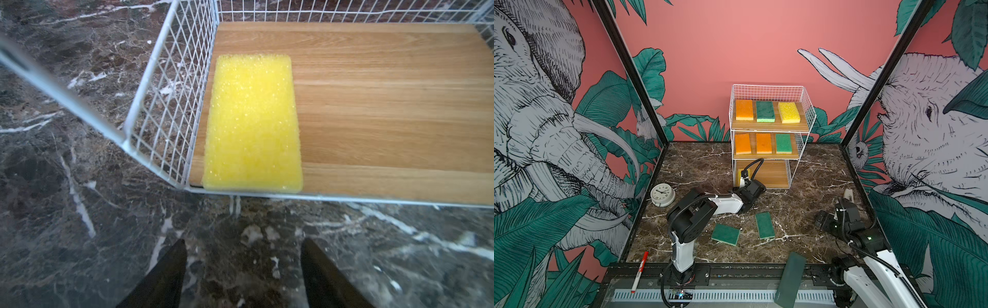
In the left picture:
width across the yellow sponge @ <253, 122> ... 7.0 centimetres
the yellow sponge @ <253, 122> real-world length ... 11.6 centimetres
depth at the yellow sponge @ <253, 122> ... 13.3 centimetres
